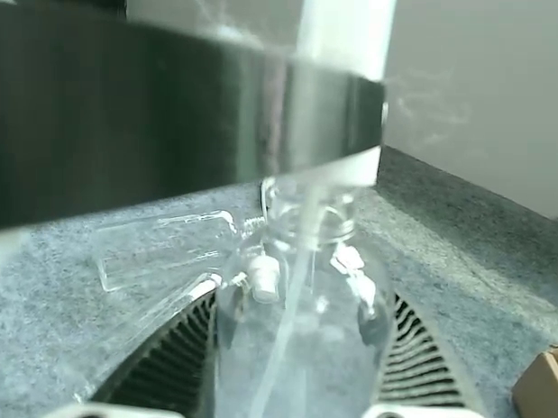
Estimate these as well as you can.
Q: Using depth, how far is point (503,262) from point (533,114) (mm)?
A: roughly 150 mm
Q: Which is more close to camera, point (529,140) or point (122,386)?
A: point (122,386)
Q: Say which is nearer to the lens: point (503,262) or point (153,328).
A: point (153,328)
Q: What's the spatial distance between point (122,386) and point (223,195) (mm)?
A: roughly 282 mm
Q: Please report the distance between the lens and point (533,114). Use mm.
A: roughly 380 mm
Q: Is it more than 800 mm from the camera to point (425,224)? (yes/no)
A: no
